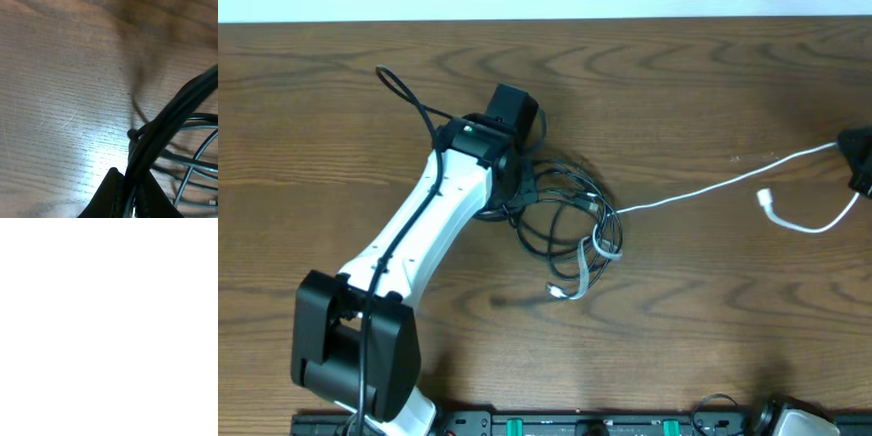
Input: Which of these is closer to the viewer: pixel (163, 66) or pixel (34, 187)?
Output: Pixel (163, 66).
Input: Which of these is closer to the viewer: pixel (133, 82) or pixel (22, 153)?
Output: Pixel (133, 82).
Input: Pixel (56, 171) is how far from the camera?
Output: Approximately 21.5 centimetres.
Input: What's the range from the camera to pixel (91, 133)?
Output: Approximately 20.0 centimetres.
